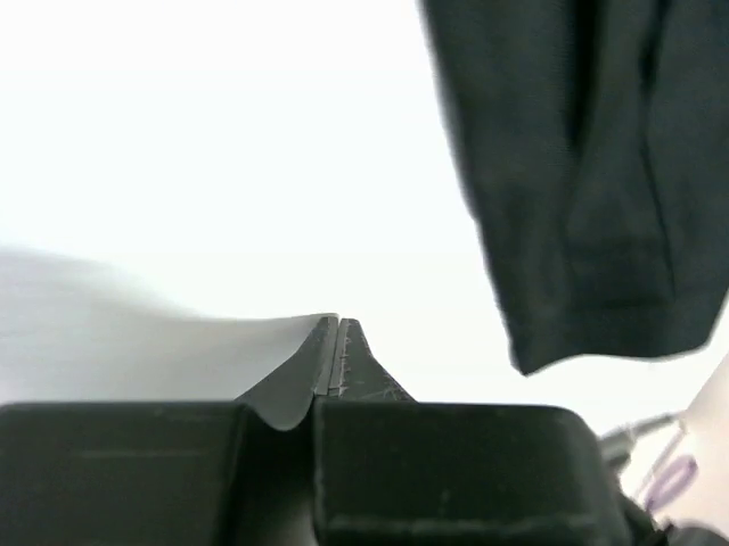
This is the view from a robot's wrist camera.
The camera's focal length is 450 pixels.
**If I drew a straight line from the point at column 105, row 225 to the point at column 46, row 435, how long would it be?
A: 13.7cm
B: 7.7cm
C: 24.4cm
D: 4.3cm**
B: 7.7cm

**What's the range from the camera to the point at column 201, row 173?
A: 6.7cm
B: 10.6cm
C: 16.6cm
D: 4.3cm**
B: 10.6cm

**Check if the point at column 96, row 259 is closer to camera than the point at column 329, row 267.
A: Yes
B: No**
A: Yes

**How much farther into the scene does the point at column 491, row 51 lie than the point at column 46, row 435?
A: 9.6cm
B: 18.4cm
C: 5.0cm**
A: 9.6cm

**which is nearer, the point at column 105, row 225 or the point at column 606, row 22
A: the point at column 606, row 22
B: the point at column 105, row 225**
B: the point at column 105, row 225

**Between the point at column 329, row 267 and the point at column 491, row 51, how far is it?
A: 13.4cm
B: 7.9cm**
B: 7.9cm

